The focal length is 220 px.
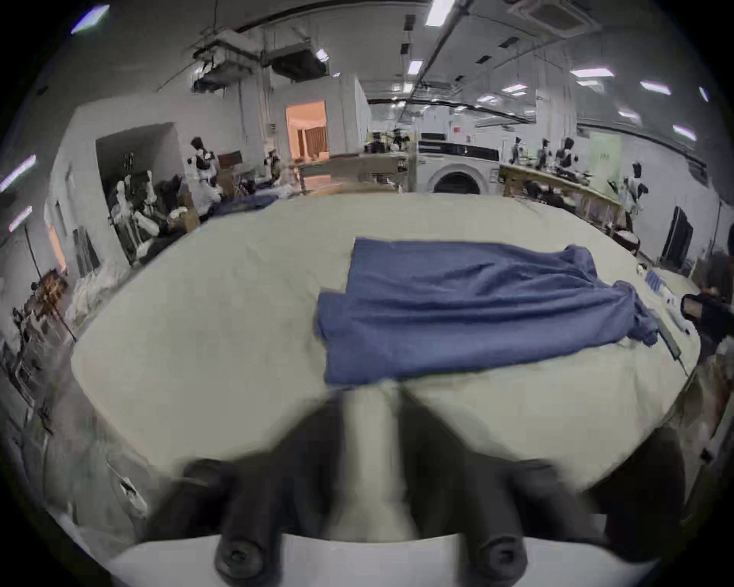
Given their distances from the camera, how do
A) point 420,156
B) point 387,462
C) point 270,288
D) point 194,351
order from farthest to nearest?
point 420,156 → point 270,288 → point 194,351 → point 387,462

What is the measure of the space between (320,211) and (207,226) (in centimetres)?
49.7

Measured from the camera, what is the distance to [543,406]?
0.159 m

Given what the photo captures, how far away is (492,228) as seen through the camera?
553mm

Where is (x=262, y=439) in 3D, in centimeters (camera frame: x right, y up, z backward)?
(-9.8, -13.5, -15.8)

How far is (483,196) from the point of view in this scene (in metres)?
0.919

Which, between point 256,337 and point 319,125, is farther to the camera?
point 319,125

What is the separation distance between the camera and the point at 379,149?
2.278 meters

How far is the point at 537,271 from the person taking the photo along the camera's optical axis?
12.91 inches

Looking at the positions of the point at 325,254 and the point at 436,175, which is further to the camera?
the point at 436,175

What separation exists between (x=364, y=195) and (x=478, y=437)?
967 mm

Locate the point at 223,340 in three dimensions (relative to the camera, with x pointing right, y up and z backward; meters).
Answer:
(-0.195, -0.063, -0.251)

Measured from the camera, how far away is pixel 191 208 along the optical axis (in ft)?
6.961

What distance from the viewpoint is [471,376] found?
0.203 meters

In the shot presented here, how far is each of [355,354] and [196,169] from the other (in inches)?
150.84

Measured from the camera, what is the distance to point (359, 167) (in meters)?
1.345

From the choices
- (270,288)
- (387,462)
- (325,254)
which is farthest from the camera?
(325,254)

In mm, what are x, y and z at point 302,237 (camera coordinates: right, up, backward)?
(-160, 139, -512)

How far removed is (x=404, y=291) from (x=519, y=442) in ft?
0.788

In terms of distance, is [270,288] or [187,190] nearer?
[270,288]

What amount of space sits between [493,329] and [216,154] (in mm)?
5814

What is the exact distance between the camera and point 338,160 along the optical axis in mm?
1276

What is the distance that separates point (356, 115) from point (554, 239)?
612.1 centimetres
